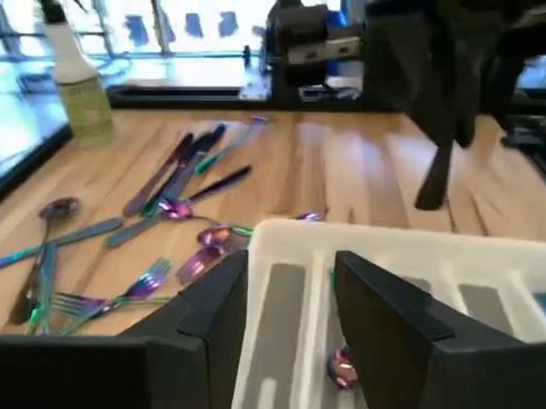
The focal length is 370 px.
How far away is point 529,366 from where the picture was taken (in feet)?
0.133

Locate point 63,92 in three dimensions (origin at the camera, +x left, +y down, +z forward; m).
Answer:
(0.320, -0.171, 0.542)

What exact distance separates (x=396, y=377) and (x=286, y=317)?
0.283 m

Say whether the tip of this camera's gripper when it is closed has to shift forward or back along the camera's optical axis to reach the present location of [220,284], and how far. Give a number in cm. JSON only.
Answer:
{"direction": "back", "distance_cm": 2.9}

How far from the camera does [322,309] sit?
34.6 cm

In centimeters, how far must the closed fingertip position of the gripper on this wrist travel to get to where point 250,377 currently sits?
22.5

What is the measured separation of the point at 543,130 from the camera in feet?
2.144

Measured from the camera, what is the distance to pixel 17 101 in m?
2.715

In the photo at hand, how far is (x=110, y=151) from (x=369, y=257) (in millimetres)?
447

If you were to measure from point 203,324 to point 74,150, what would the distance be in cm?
63.4

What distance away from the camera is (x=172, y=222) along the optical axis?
0.460 m

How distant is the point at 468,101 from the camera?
222mm

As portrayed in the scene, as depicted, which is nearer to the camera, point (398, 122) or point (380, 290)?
point (380, 290)

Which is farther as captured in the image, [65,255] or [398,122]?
[398,122]

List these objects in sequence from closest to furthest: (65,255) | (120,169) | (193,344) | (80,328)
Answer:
(193,344), (80,328), (65,255), (120,169)

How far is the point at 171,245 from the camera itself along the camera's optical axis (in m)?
0.428

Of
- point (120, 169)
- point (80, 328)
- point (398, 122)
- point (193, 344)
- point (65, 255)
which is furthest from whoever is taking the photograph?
point (398, 122)

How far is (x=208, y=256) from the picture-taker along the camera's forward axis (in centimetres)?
40.2

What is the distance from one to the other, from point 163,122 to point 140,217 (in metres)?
0.274

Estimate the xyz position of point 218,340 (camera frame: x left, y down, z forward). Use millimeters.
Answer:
(11, 29, 77)

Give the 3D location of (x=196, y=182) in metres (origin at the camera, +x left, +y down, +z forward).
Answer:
(0.110, -0.032, 0.522)

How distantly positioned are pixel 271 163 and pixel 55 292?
0.330 meters

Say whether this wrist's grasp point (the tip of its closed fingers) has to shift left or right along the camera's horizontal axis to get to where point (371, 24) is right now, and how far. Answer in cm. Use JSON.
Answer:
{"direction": "right", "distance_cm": 5.4}

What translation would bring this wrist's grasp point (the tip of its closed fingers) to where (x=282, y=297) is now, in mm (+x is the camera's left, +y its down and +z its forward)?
(-5, 71, 252)

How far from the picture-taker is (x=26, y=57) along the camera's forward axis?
10.148ft

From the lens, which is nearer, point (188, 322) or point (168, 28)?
point (188, 322)

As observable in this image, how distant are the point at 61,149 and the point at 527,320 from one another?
2.198ft
